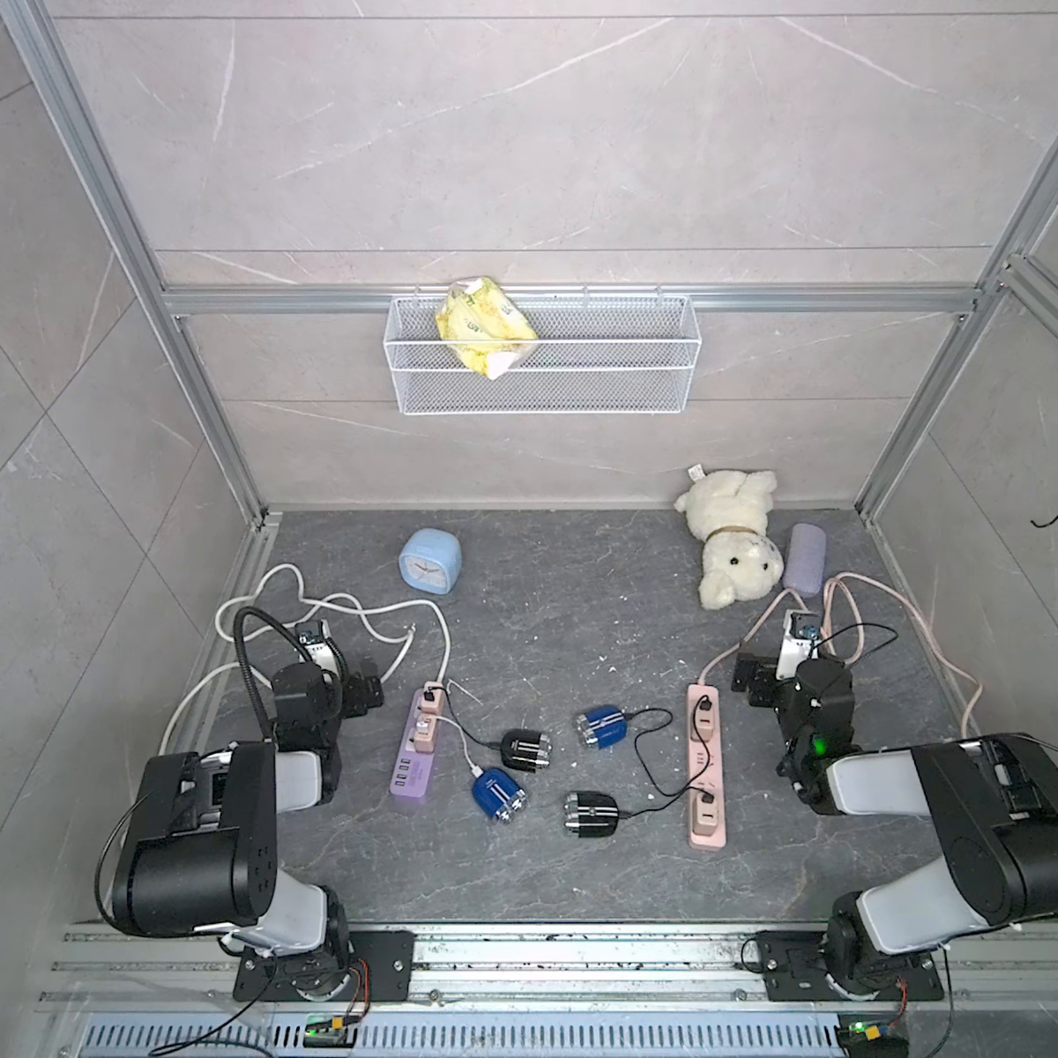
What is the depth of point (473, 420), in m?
1.111
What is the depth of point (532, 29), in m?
0.703
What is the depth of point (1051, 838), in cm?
45.9
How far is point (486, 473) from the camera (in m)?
1.217
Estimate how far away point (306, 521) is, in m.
1.222
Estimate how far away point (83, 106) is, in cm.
75.7
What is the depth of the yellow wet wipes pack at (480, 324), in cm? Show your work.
Actual size ≈ 13.7 cm
Opposite edges: (449, 286), (512, 363)
Apparent size = √((512 - 449)² + (363 - 286)²) = 99 px
Focal length ≈ 640 px
Depth = focal length · actual size / apparent size = 640 · 13.7 / 99 = 88.6 cm
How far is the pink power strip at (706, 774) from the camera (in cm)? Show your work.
Actual size ≈ 19.1 cm
Opposite edges: (703, 698), (709, 849)
Apparent size = √((709 - 703)² + (849 - 698)²) = 151 px
Depth = focal length · actual size / apparent size = 640 · 19.1 / 151 = 81.0 cm
